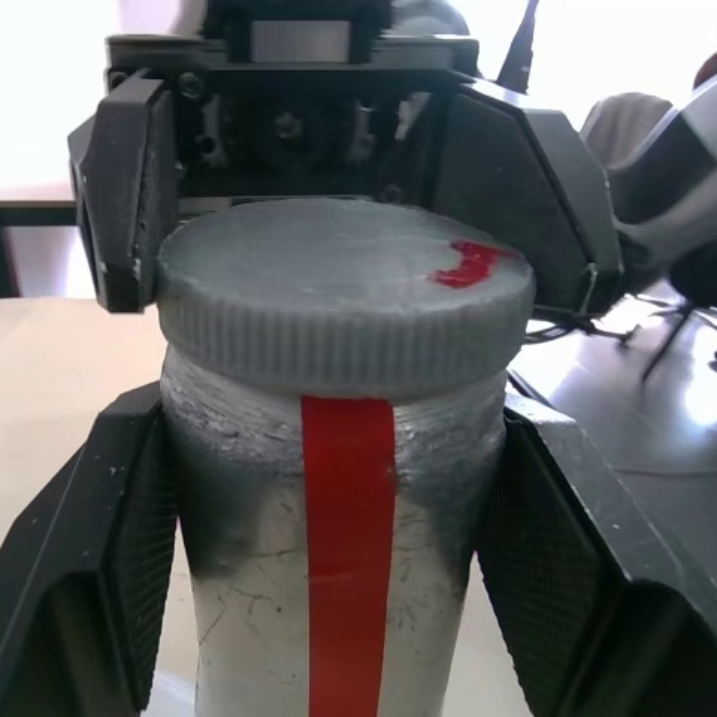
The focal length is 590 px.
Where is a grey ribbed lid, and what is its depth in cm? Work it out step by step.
Pixel: (320, 298)
Edge pixels: (159, 293), (532, 301)
Size in the image = sqrt((532 - 159)**2 + (301 - 293)**2) = 373 px
Real size ~ 4.3 cm
Distance = focal length * real size / size in the image = 590 * 4.3 / 373 = 6.8 cm
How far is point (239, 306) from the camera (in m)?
0.062
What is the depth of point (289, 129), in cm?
12.4
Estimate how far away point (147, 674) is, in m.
0.076
